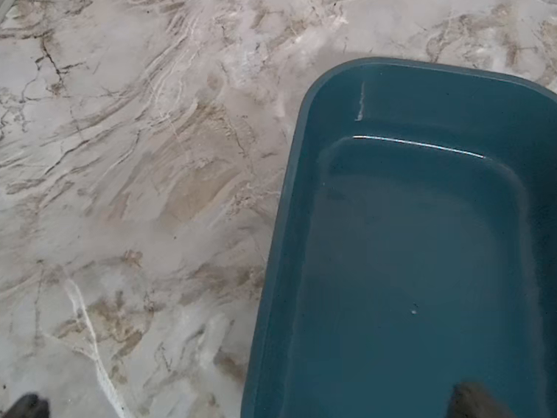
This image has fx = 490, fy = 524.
Prompt: I'd like to know which is nearer the camera: the spot at pixel column 194, row 358 or the spot at pixel column 151, row 113. Reply in plain English.
Response: Of the two, the spot at pixel column 194, row 358 and the spot at pixel column 151, row 113, the one nearest the camera is the spot at pixel column 194, row 358.

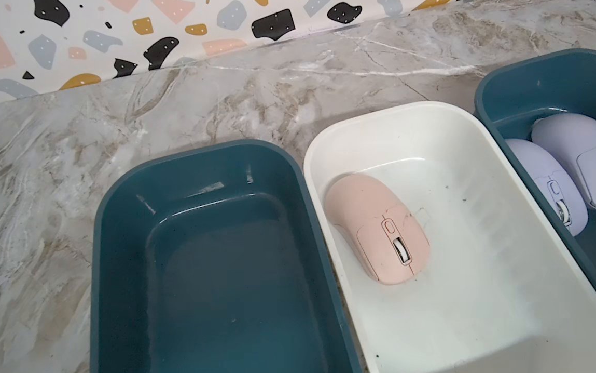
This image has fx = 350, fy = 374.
Prompt: I'd like to know which is nearer the camera: the spot at pixel column 485, row 365 or the spot at pixel column 503, row 20. Reply in plain English.
Response: Of the two, the spot at pixel column 485, row 365 and the spot at pixel column 503, row 20, the one nearest the camera is the spot at pixel column 485, row 365.

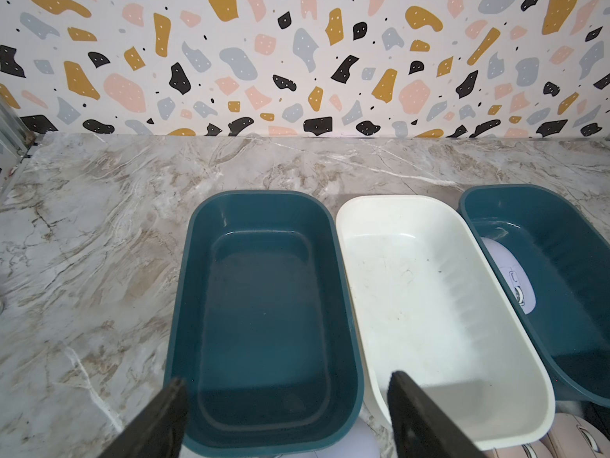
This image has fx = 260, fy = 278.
Prompt: I'd like to know which is nearer the camera: the spot at pixel column 3, row 125 or the spot at pixel column 79, row 368. Reply in plain English.
Response: Of the two, the spot at pixel column 3, row 125 and the spot at pixel column 79, row 368, the one nearest the camera is the spot at pixel column 79, row 368.

